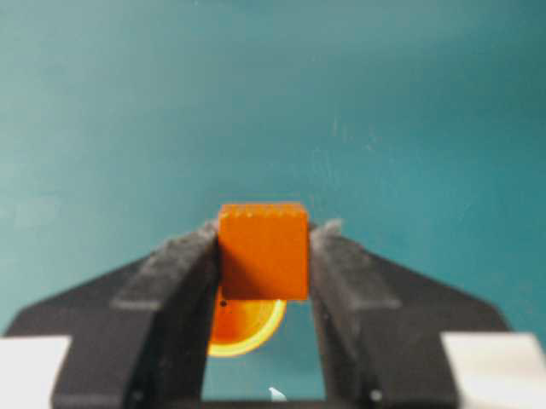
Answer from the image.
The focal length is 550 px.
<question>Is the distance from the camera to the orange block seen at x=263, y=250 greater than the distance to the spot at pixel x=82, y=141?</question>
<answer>no</answer>
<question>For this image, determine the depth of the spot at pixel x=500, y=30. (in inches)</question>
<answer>14.3 in.</answer>
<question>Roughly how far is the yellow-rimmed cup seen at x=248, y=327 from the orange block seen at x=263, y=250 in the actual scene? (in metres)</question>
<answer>My estimate is 0.149 m.</answer>
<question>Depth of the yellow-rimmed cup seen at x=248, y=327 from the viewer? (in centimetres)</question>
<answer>Approximately 27.8 cm.</answer>
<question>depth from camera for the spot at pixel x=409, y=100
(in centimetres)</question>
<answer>Somewhere near 34.8 cm.</answer>
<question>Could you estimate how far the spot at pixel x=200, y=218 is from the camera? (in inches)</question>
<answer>I'd say 12.6 in.</answer>
